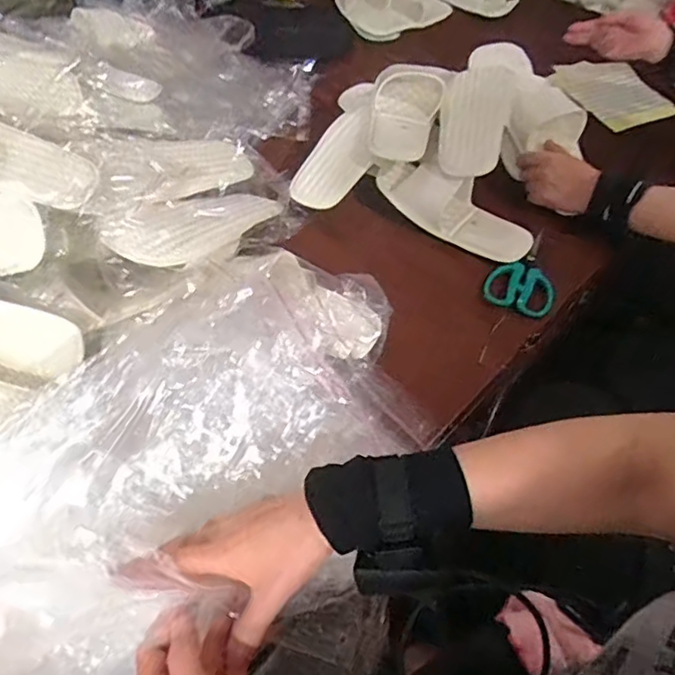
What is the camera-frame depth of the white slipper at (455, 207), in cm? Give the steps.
Edge pixels: (379, 168), (531, 248)
Real span across the view ≈ 23.6 cm
Span in pixels = √((531 − 379)² + (248 − 168)²) = 172 px
Focal length ≈ 590 px
Depth = focal length × real span ÷ span in pixels = 590 × 23.6 ÷ 172 = 81.0 cm
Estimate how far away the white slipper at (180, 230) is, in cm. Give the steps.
Edge pixels: (99, 237), (282, 210)
Real span across the view ≈ 21.9 cm
Span in pixels = √((282 − 99)² + (237 − 210)²) = 185 px
Depth = focal length × real span ÷ span in pixels = 590 × 21.9 ÷ 185 = 69.8 cm
